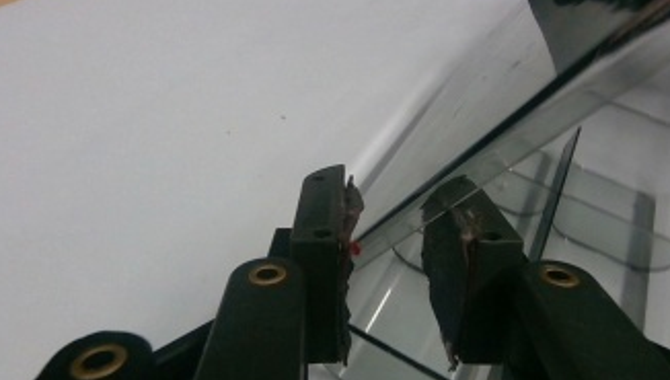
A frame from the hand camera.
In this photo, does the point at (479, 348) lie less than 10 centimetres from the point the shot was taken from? yes
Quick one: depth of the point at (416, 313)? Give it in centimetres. approximately 18.4 centimetres
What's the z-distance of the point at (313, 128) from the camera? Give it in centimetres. approximately 25.9 centimetres
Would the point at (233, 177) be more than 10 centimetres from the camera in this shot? yes
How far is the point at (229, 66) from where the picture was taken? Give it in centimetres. approximately 29.3 centimetres
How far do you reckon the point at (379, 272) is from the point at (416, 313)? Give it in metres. approximately 0.024 metres
